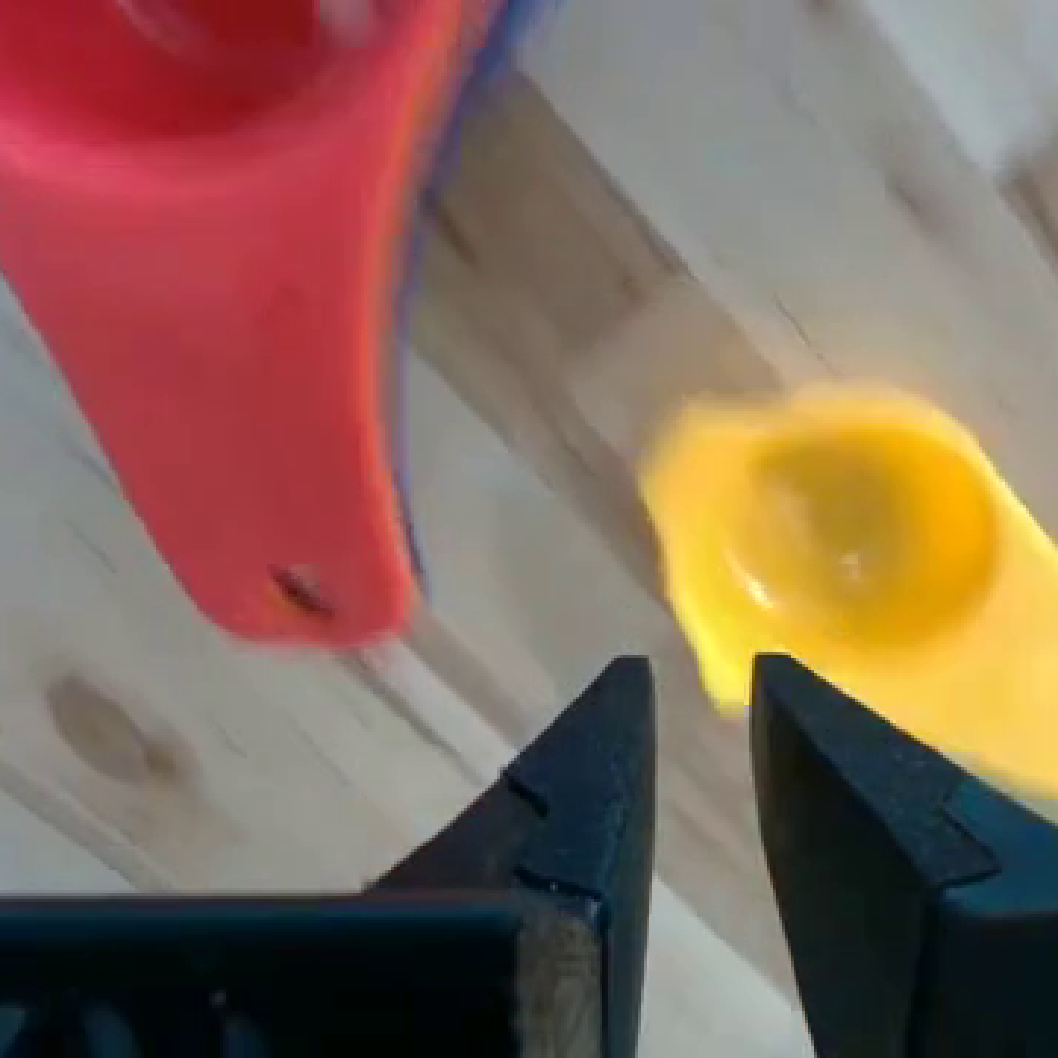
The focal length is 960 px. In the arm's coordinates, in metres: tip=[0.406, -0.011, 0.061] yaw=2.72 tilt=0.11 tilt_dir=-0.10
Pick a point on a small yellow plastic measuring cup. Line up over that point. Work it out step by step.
Small yellow plastic measuring cup: at (859, 556)
Going straight down, the gripper lands at: (719, 530)
Gap right in the image ≈ 0.024 m
Gap up in the image ≈ -0.007 m
Image right, in the arm's axes = (cos(yaw), sin(yaw)) = (cos(2.72), sin(2.72)) = (-0.912, 0.409)
Image up, in the arm's axes = (-sin(yaw), cos(yaw)) = (-0.409, -0.912)
Move = gap right × image right + gap up × image up = 0.024 × (-0.912, 0.409) + (-0.007) × (-0.409, -0.912) = (-0.019, 0.016) m
Goal = tip + move = (0.406, -0.011) + (-0.019, 0.016) = (0.387, 0.005) m
Length of the move = √((-0.019)² + 0.016²) = 0.025 m
Lined up before moving (within 0.02 m)? 0.025 ≥ 0.02, so no
